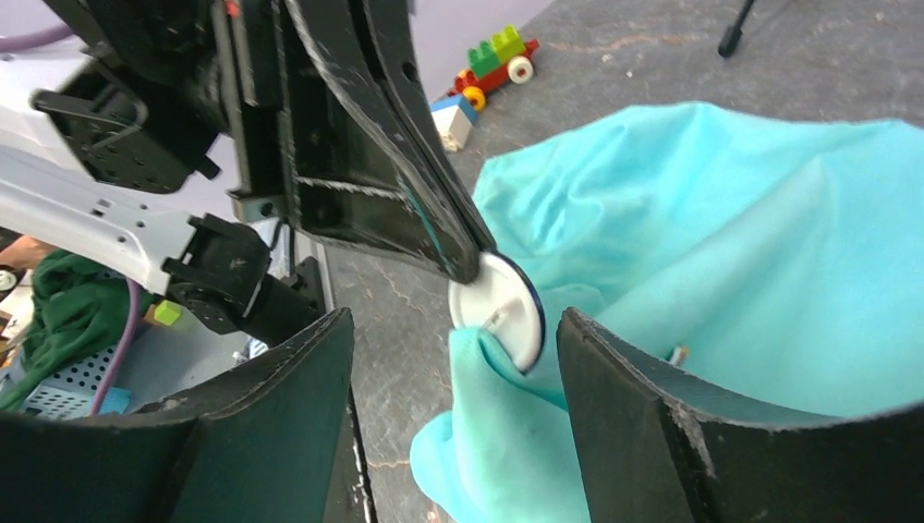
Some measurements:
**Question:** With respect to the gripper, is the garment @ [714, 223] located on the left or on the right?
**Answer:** right

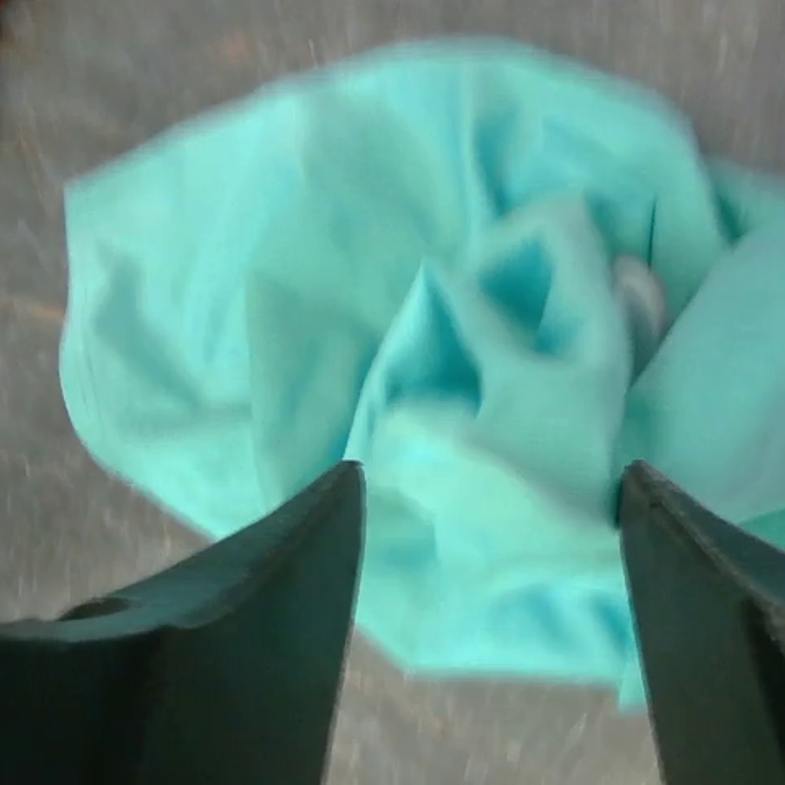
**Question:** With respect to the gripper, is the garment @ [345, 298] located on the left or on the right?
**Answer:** left

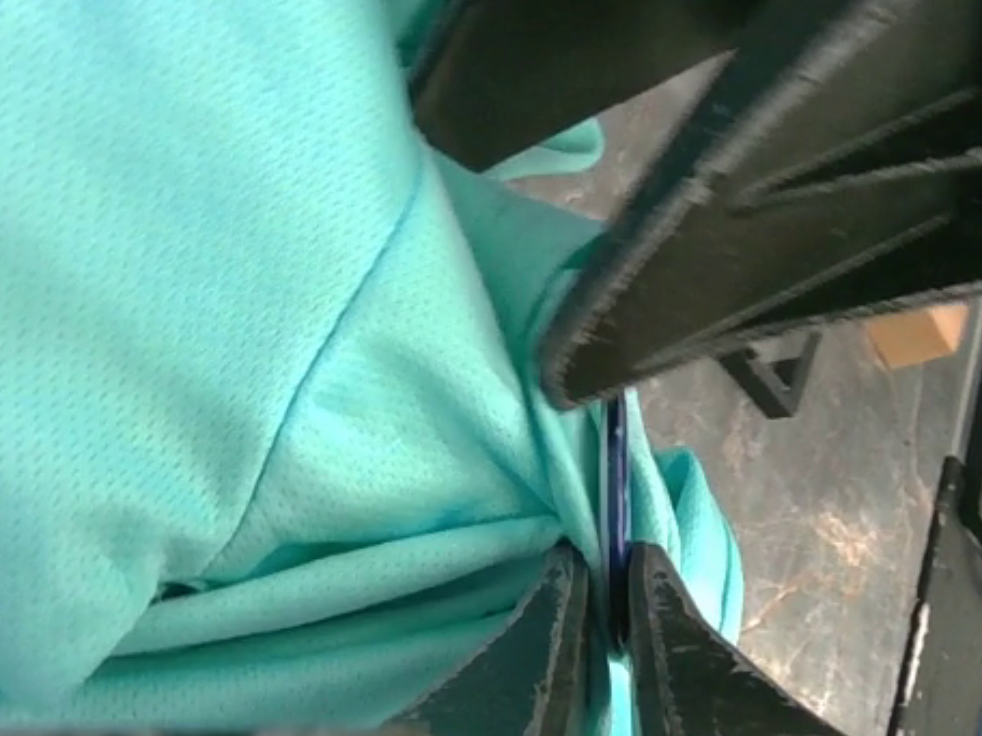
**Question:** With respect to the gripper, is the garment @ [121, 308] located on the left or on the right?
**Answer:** left

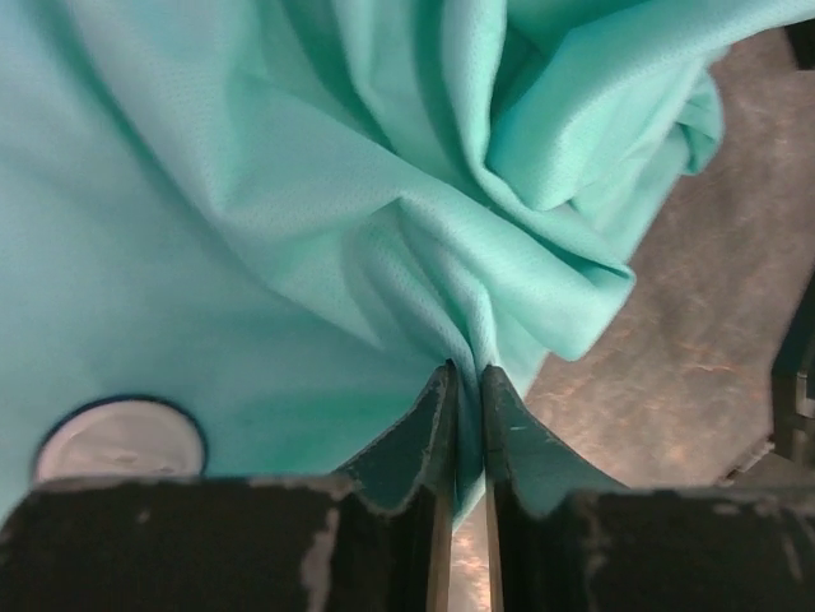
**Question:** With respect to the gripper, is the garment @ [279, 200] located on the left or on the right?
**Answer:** left

